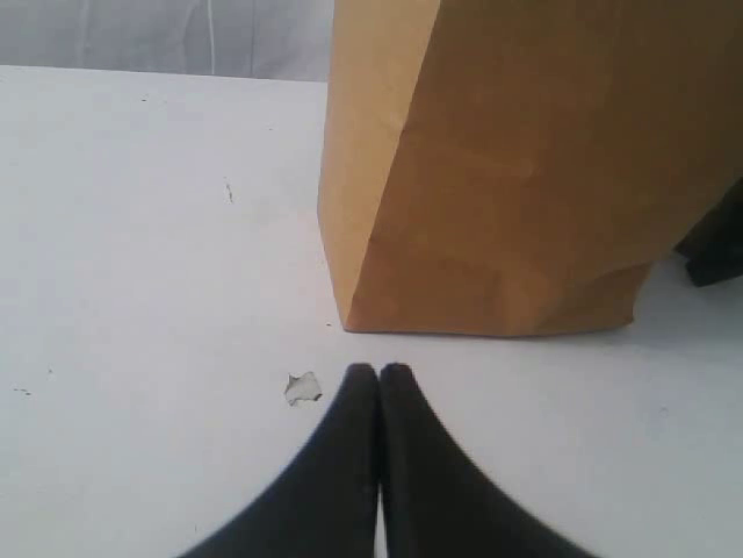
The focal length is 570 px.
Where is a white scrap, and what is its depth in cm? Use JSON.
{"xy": [303, 390], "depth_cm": 31.0}
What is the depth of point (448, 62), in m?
0.228
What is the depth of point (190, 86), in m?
0.631
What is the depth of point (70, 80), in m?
0.584
